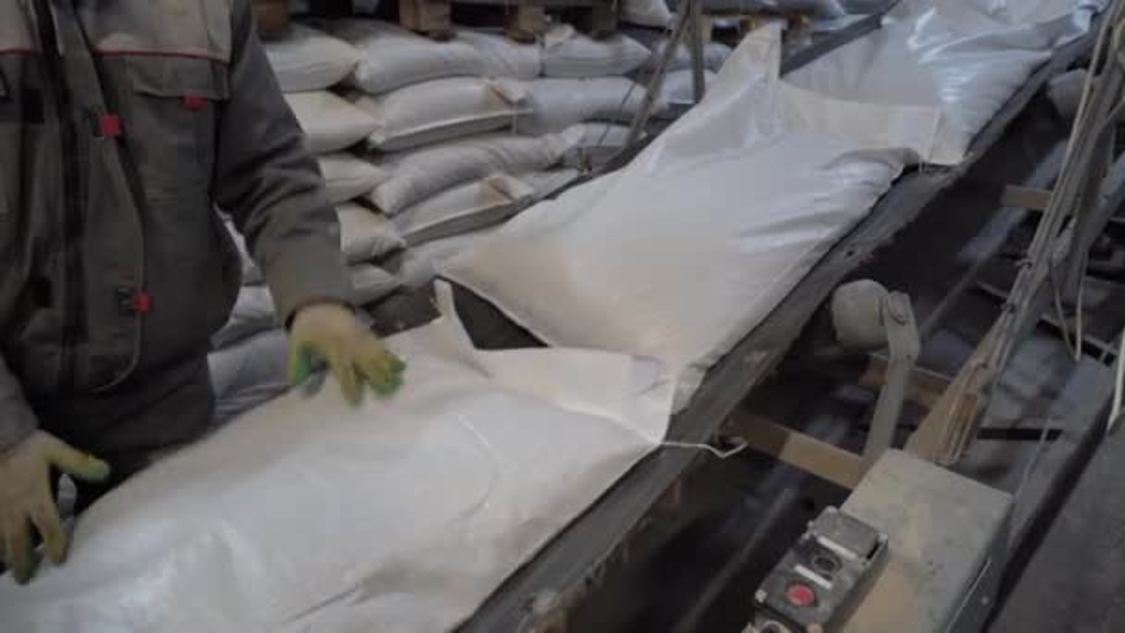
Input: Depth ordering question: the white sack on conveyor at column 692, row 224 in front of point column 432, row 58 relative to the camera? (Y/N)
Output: Y
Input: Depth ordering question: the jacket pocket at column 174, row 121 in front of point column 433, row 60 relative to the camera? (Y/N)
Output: Y
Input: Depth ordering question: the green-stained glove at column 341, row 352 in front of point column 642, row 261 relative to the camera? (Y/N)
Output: Y
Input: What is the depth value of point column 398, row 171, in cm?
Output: 237.2 cm
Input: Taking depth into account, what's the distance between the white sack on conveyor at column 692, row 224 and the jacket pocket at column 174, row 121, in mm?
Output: 799 mm
